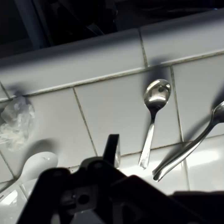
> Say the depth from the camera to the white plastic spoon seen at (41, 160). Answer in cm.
29.3 cm.
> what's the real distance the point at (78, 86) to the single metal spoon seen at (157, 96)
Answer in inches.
3.5 in.
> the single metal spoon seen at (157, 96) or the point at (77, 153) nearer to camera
The single metal spoon seen at (157, 96).
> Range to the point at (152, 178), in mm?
313 mm.
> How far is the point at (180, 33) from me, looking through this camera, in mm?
232 mm.
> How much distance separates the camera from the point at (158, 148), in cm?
29.3 cm.
